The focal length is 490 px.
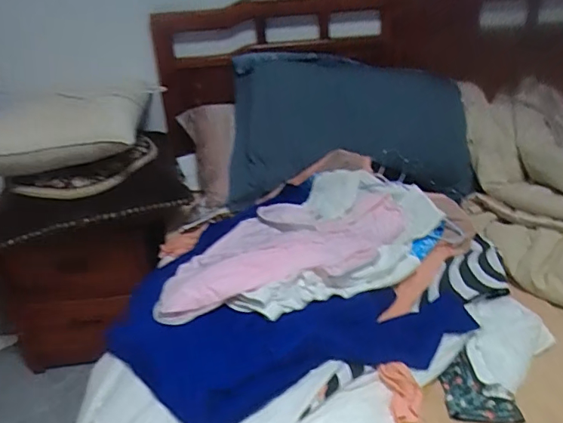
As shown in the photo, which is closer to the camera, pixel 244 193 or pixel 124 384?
pixel 124 384

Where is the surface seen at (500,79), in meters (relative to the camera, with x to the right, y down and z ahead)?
(0.711, -0.427, 1.604)

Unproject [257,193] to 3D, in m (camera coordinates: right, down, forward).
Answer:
(-0.065, -0.048, 1.348)

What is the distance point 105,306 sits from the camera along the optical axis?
5.168 feet

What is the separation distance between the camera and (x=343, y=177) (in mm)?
1257

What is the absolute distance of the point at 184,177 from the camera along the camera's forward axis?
154.2 cm

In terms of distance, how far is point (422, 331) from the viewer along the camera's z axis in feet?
3.14

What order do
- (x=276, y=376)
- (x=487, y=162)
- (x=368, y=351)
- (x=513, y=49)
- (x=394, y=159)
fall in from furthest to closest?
(x=513, y=49), (x=487, y=162), (x=394, y=159), (x=368, y=351), (x=276, y=376)

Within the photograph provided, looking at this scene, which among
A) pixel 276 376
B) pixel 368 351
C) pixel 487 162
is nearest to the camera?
pixel 276 376

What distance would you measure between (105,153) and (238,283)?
539mm

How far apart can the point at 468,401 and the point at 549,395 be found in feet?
0.48

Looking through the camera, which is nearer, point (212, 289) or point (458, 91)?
point (212, 289)

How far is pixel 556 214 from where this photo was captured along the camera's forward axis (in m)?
1.15

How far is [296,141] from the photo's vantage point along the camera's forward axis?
1.31m

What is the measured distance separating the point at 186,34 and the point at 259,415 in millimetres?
1131

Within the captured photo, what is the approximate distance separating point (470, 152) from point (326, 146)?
41.1cm

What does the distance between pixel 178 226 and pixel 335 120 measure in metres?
0.51

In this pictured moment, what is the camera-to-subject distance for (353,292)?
977mm

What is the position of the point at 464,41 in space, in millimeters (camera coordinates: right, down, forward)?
(561, -520, 1518)

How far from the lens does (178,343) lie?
0.90 metres

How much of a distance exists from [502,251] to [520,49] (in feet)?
2.54

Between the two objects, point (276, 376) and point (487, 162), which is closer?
point (276, 376)

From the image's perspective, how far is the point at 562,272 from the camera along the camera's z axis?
41.88 inches
